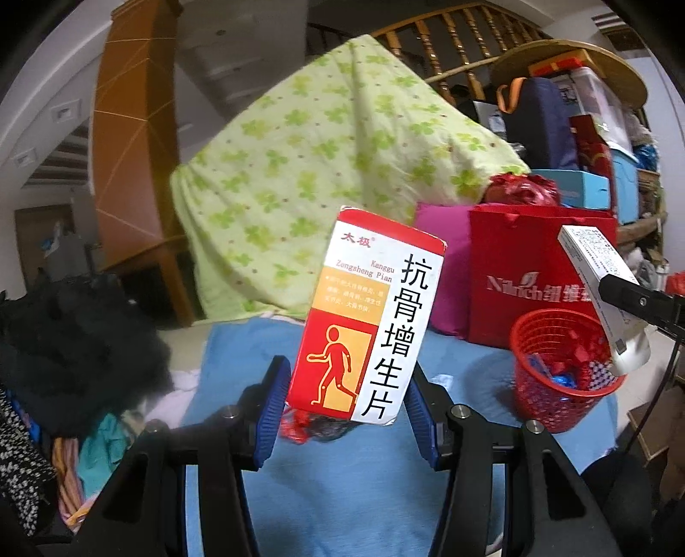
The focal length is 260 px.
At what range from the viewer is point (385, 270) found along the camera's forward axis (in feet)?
0.306

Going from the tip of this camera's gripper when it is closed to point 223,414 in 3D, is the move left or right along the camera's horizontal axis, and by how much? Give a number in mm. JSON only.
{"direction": "left", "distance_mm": 39}

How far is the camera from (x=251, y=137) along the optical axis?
3.347 feet

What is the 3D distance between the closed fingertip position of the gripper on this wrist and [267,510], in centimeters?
35.0

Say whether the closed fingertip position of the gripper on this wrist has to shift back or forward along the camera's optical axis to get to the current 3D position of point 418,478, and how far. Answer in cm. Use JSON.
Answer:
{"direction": "forward", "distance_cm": 17.4}

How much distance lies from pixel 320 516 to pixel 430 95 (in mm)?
1344

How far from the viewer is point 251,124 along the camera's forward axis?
100.6 centimetres

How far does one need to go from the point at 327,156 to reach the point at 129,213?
0.933m

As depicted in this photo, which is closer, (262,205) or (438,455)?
(438,455)

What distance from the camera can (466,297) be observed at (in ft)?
1.985

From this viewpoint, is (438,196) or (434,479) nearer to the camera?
(434,479)

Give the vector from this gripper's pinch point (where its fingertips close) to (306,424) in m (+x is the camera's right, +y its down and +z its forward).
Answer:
(-0.064, 0.203, 0.302)

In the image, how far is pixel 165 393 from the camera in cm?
63.1

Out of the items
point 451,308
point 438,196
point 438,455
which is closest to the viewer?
point 438,455

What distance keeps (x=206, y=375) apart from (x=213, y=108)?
3777 millimetres

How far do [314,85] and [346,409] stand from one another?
1.398 meters

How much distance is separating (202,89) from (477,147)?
129.26 inches

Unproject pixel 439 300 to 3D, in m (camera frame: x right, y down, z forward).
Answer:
(0.259, 0.018, 0.664)

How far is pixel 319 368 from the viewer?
0.300 feet

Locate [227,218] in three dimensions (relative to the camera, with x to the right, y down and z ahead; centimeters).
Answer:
(-51.2, -33.6, 105.8)

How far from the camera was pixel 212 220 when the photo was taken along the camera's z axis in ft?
3.369

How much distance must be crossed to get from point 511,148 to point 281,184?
3.092 ft

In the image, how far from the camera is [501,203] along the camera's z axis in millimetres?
543

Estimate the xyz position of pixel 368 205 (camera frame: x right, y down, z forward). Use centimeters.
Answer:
(11.6, -38.8, 110.7)

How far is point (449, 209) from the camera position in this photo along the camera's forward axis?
71.9 cm

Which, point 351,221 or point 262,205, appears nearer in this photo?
point 351,221

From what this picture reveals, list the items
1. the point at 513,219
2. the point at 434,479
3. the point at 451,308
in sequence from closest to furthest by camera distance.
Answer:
1. the point at 434,479
2. the point at 513,219
3. the point at 451,308
